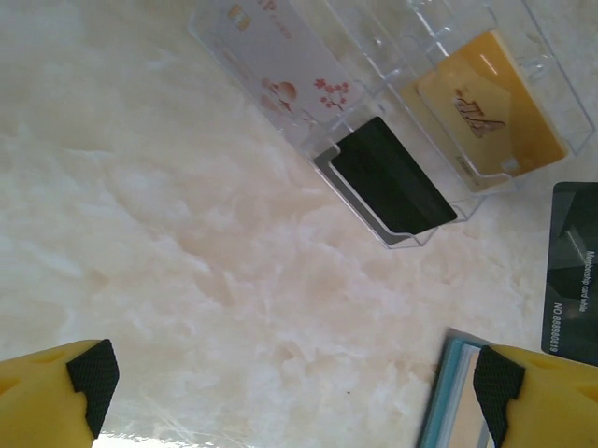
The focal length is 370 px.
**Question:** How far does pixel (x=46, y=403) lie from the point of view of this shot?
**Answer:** 6.9 cm

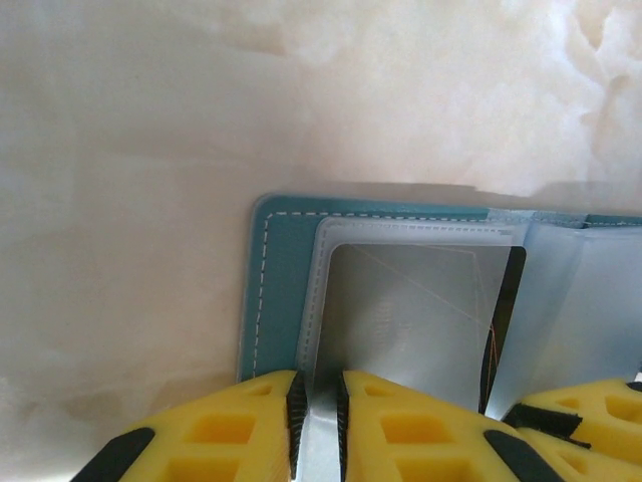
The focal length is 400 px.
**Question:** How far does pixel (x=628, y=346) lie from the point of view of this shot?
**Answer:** 13.9 cm

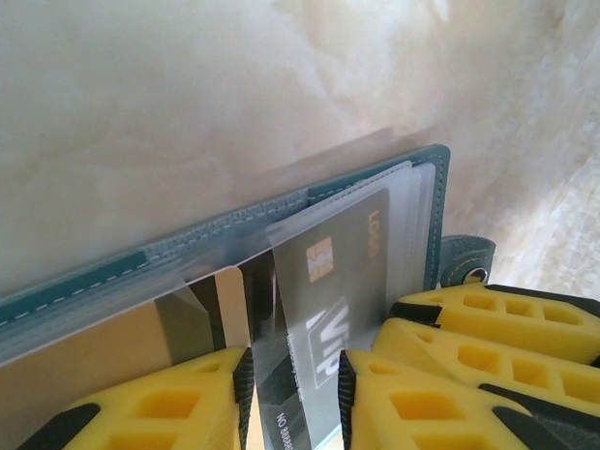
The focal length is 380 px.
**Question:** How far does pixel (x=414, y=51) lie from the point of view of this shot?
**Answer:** 11.2 cm

